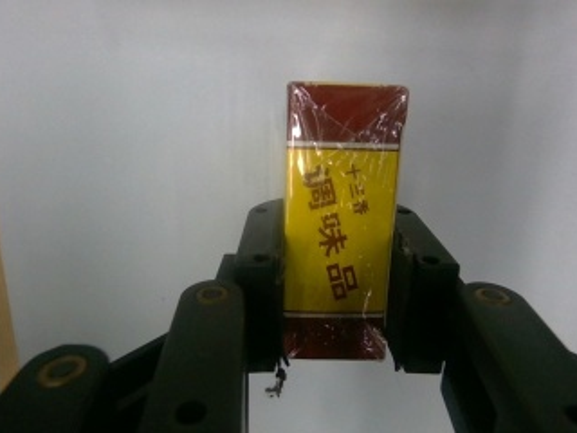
| yellow-and-red wrapped packet (x, y) | <345, 233> |
